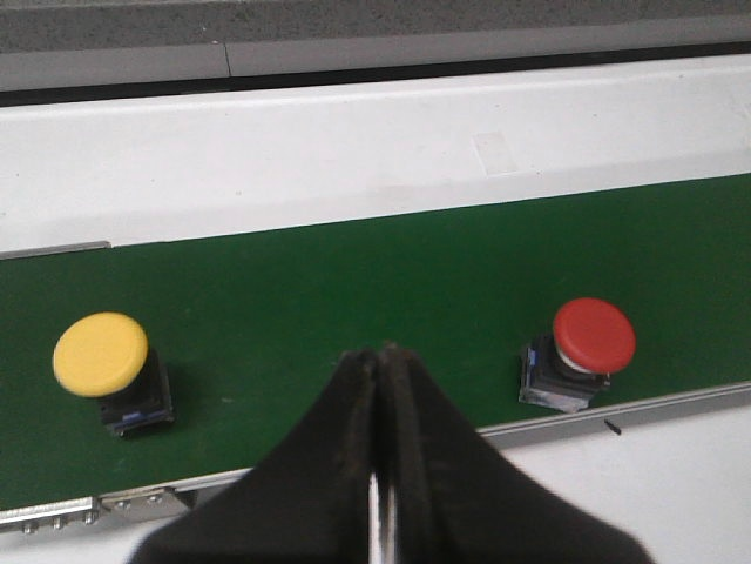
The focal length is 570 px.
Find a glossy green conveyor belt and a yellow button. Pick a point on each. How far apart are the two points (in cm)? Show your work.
Glossy green conveyor belt: pixel (251, 316), depth: about 34.2 cm
Yellow button: pixel (102, 349), depth: about 26.2 cm
Difference across the image: about 5.0 cm
Depth difference = 34.2 - 26.2 = 8.0 cm
Distance = sqrt(difference across the image^2 + depth difference^2) = sqrt(5.0^2 + 8.0^2) = 9.4 cm
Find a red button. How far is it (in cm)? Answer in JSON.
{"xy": [593, 331], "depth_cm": 28.5}
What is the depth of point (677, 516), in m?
0.365
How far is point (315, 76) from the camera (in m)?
0.539
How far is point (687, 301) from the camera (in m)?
0.366
